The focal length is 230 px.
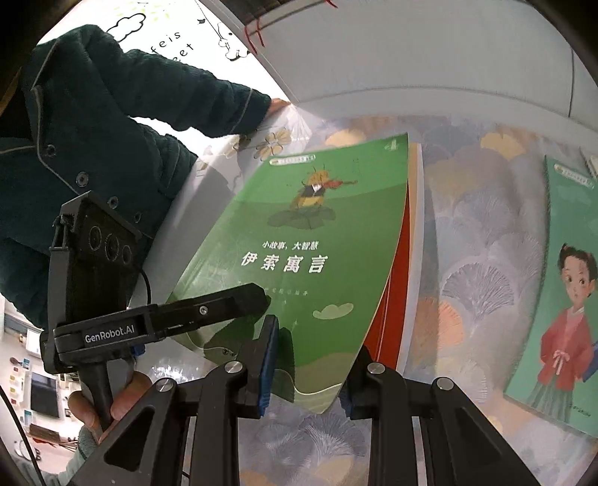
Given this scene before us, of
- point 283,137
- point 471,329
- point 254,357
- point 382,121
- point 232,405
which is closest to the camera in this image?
point 232,405

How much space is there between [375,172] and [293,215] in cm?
7.8

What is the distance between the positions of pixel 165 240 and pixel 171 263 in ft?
0.217

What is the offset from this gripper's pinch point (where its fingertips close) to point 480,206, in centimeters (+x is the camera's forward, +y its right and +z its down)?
(0.8, 14.0, -7.7)

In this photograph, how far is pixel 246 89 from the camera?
31.3 cm

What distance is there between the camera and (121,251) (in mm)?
114

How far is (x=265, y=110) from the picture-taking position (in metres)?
0.343

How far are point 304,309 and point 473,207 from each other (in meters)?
0.151

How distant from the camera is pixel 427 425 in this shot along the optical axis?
0.052 metres

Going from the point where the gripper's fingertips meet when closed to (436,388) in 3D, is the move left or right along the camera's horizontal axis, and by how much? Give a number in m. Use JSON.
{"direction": "right", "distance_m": 0.046}

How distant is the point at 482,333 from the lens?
4.78 inches

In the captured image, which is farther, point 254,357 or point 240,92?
point 240,92

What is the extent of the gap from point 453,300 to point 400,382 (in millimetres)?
105

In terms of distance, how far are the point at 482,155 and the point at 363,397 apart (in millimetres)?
204

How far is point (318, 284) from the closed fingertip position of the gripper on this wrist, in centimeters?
2.3

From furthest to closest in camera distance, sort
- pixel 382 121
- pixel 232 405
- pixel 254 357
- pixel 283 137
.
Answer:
pixel 283 137 → pixel 382 121 → pixel 254 357 → pixel 232 405

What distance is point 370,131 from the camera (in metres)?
0.215

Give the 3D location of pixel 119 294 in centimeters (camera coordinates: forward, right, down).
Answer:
(11.1, -11.4, 2.4)

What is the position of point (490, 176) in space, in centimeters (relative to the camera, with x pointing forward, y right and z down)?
(13.2, 15.6, -6.7)

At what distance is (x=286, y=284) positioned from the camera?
0.143m

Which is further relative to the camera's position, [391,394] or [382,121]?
[382,121]

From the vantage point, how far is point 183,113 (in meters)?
0.293

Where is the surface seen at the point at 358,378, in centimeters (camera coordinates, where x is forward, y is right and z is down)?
(7.8, 2.2, 4.6)

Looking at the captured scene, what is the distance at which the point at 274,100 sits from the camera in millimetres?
343

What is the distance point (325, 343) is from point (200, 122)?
15.47 inches

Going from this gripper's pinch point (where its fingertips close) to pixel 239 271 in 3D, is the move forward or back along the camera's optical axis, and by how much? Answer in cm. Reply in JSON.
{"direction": "forward", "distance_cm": 3.4}

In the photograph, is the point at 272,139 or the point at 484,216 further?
the point at 272,139
